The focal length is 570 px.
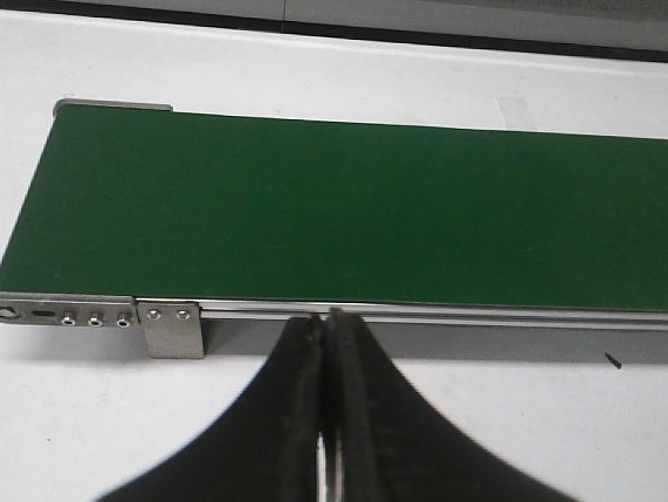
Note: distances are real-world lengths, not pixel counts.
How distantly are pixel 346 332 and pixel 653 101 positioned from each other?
1.953 ft

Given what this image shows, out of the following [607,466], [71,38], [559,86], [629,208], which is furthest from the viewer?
[559,86]

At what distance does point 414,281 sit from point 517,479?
275 millimetres

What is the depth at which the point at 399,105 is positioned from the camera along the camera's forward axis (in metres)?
0.533

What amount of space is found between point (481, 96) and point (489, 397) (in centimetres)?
30.4

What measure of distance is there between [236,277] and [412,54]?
0.358m

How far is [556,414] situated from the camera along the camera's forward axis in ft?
1.241

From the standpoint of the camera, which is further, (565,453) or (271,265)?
(565,453)

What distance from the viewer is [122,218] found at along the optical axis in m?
0.341

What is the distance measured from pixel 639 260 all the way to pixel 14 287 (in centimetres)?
36.9

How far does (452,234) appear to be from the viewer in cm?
36.4

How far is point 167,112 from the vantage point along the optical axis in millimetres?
396

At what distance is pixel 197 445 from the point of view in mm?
73

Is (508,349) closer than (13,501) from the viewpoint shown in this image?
No

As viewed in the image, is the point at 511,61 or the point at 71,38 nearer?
the point at 71,38

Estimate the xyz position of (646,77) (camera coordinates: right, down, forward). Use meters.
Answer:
(0.326, -0.181, 0.602)

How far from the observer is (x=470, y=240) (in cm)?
36.3

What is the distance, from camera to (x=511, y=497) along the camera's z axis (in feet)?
0.209

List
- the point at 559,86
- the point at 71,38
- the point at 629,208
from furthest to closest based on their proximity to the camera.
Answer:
1. the point at 559,86
2. the point at 71,38
3. the point at 629,208

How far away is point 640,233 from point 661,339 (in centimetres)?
9.0

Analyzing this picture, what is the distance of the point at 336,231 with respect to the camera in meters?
0.356

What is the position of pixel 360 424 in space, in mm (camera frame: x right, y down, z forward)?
(4, 24, 80)

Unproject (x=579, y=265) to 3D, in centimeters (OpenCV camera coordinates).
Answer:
(15.2, 0.8, 36.2)
